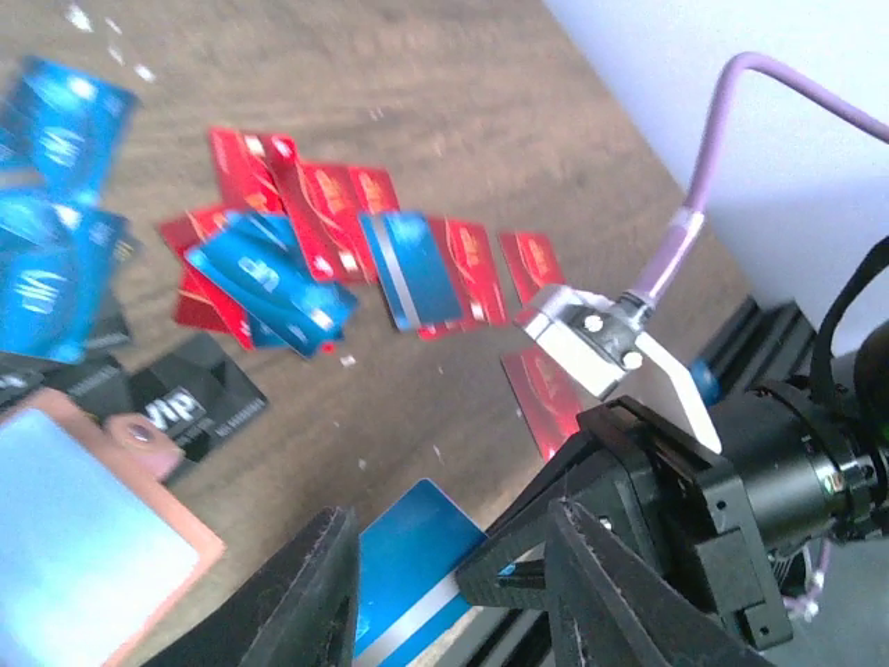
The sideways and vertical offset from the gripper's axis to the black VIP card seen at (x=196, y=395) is 0.126 metres left and 0.067 metres down.
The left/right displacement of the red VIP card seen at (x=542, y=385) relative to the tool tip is 0.064 metres right.
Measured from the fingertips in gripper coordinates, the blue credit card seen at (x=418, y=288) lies 0.022 metres left, 0.051 metres down and 0.271 metres forward.
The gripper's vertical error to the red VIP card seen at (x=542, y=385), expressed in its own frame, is 0.121 metres down.
